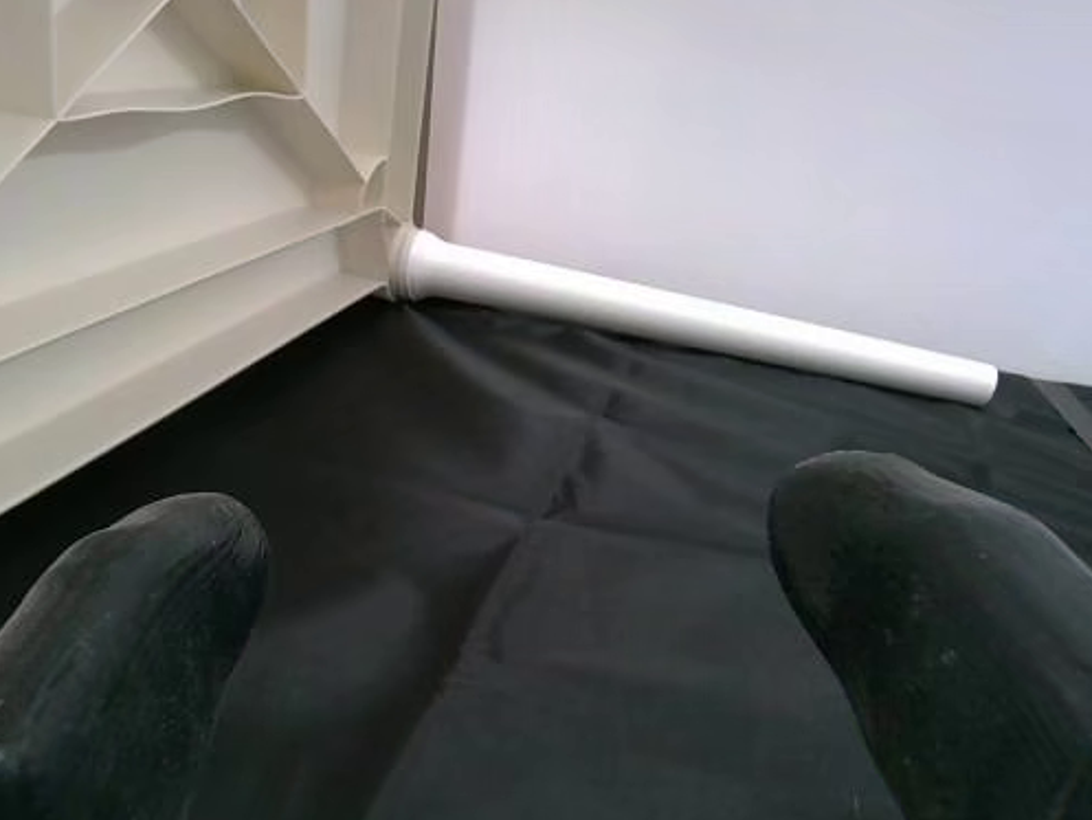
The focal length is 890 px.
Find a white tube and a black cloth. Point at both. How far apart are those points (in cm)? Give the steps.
White tube: pixel (431, 267), depth ≈ 60.2 cm
Black cloth: pixel (539, 733), depth ≈ 27.0 cm
Difference in the image plane ≈ 20.8 cm
Depth difference = 60.2 - 27.0 = 33.2 cm
Distance = √(difference in the image plane² + depth difference²) = √(20.8² + 33.2²) = 39.2 cm
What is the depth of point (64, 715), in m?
0.062
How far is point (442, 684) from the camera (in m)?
0.284
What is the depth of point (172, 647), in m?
0.075
